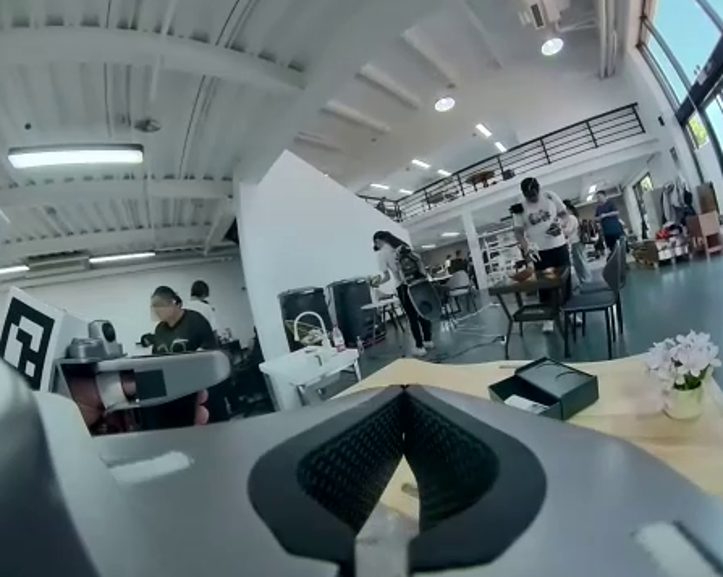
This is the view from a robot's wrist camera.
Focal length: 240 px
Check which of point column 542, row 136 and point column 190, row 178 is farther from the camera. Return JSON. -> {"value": "point column 542, row 136"}
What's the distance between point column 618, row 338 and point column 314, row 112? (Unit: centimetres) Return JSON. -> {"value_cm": 305}
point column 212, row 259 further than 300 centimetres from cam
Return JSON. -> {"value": true}
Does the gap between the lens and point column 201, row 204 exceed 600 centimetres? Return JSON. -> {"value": false}
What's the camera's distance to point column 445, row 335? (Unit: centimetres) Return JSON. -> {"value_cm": 309}
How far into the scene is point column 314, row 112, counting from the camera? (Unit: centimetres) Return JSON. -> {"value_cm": 164}
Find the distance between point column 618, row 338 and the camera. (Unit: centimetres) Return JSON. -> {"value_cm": 130}
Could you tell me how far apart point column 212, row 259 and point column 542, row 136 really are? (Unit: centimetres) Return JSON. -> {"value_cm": 816}
